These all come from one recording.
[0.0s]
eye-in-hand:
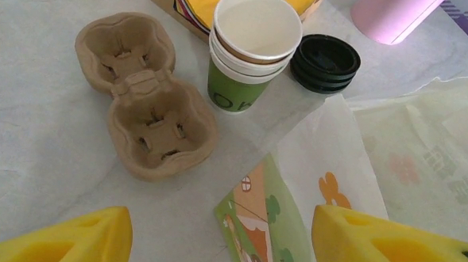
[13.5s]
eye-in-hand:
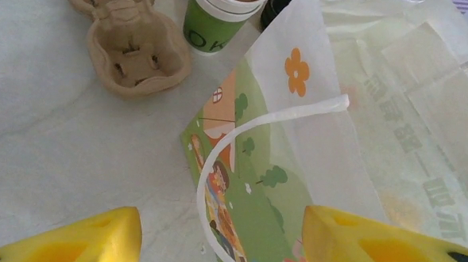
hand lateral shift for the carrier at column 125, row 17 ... 11 centimetres to the left
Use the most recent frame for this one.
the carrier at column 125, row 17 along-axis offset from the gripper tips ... 30 centimetres
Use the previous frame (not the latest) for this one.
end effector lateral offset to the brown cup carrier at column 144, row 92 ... 8 centimetres to the left
